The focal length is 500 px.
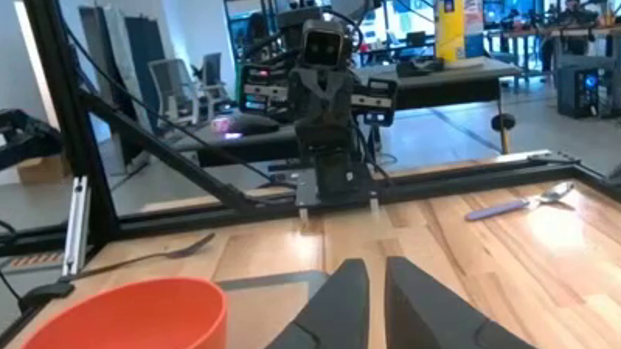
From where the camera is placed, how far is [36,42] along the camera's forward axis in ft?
2.34

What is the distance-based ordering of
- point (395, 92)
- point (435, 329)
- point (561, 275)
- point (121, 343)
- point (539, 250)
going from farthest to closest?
point (395, 92) → point (539, 250) → point (561, 275) → point (121, 343) → point (435, 329)

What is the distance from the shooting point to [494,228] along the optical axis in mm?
615

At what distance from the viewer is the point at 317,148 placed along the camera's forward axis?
2.492 feet

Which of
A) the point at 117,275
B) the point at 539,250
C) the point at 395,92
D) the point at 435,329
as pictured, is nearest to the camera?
the point at 435,329

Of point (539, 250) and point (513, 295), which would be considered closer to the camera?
point (513, 295)

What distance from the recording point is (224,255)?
2.183ft

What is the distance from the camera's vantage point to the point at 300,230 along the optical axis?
2.330 ft

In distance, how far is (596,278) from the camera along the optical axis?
46.7 centimetres

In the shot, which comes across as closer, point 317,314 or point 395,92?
point 317,314

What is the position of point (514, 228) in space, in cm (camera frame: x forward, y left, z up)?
(60.6, -25.1, -6.7)

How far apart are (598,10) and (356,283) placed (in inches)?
219.27

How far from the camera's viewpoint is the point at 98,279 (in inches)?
25.78

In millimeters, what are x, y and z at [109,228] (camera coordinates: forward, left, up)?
(786, 309, -84)

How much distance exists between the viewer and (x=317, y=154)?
0.77 metres

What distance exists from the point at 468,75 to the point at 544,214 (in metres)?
0.49

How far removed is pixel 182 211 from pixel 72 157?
0.18 metres

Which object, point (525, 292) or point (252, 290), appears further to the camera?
point (252, 290)

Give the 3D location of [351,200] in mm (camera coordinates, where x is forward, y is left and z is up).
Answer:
(753, -62, -40)

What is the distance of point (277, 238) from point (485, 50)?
29.66 inches

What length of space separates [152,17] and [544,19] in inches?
154.62

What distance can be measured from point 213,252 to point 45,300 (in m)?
0.21

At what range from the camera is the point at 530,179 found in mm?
761
